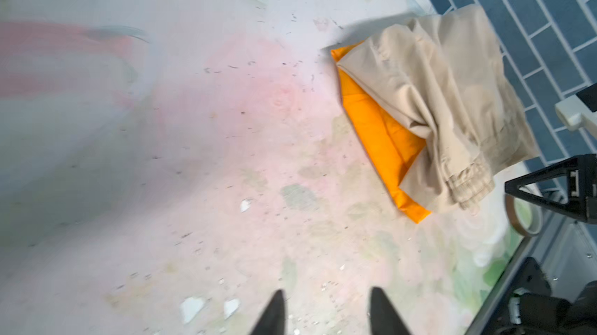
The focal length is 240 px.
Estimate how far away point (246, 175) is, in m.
0.274
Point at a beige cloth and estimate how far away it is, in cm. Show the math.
Position in the image: (426, 67)
Edges: (404, 25), (489, 192)
Span in the image = sqrt((489 - 404)**2 + (192 - 25)**2) = 187 px
True span ~ 23.5 cm
Distance = focal length * true span / span in the image = 240 * 23.5 / 187 = 30.2 cm
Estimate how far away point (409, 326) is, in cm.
31.3
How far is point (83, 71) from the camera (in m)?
0.234
